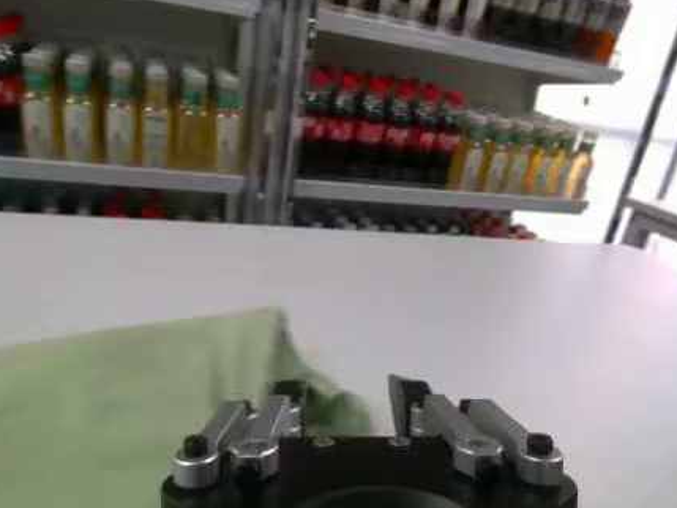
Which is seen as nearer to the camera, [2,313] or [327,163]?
[2,313]

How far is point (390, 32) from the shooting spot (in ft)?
3.822

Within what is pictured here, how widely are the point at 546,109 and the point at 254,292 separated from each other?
1.587 metres

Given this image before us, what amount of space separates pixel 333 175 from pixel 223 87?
1.043 ft

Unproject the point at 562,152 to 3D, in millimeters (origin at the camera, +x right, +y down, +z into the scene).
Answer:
(600, -273, 1424)

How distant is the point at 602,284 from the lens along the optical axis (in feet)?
2.137

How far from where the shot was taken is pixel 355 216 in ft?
4.686

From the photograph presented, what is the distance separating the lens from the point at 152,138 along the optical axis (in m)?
1.042

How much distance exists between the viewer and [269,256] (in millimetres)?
546

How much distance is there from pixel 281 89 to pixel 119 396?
804mm

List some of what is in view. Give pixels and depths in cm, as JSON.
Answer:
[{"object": "shirt", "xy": [19, 422], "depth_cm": 26.0}]

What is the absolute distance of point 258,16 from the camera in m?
1.039

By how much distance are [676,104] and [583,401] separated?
91.92 inches

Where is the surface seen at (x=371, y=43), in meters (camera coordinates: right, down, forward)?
(0.089, -0.575, 1.436)

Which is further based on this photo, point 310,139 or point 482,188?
point 482,188

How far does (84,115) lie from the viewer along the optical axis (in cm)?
98.4

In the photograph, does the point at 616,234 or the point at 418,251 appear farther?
the point at 616,234

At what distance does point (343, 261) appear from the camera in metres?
0.570
